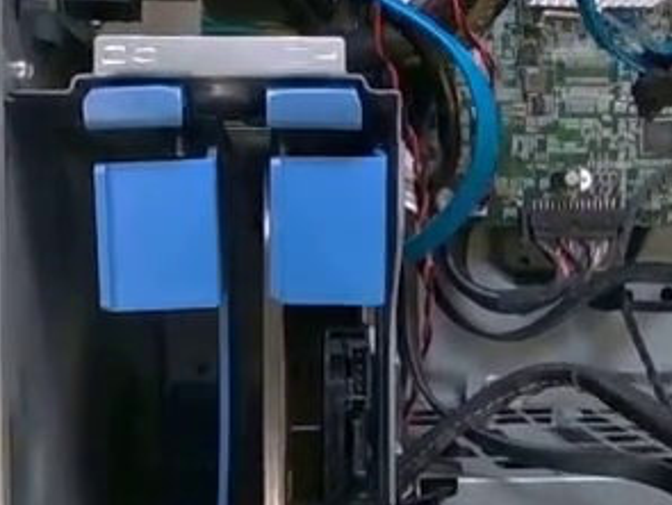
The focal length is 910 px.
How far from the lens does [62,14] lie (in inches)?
6.68

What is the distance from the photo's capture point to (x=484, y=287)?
0.30 metres

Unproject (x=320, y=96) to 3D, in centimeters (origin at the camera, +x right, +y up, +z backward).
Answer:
(-0.3, 2.7, -15.6)

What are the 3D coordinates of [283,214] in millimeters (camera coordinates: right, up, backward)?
(-9, 7, -159)

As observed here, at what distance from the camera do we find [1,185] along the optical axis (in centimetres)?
14.6

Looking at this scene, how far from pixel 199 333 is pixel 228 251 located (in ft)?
0.46

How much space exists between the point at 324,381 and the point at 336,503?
0.91 inches

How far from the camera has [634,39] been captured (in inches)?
11.96

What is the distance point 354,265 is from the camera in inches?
6.32

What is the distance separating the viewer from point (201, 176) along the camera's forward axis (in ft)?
0.52

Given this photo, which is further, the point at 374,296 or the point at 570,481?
the point at 570,481

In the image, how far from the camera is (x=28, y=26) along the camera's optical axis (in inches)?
6.24

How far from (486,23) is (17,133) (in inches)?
5.52

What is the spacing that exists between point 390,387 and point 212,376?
14.1 centimetres

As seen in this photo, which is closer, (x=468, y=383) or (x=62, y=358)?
(x=62, y=358)

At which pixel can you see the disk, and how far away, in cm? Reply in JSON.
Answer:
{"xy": [329, 237], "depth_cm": 16.0}

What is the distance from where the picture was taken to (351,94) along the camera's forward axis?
0.513ft

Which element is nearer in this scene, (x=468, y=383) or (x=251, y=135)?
(x=251, y=135)

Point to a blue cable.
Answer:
[481,112]
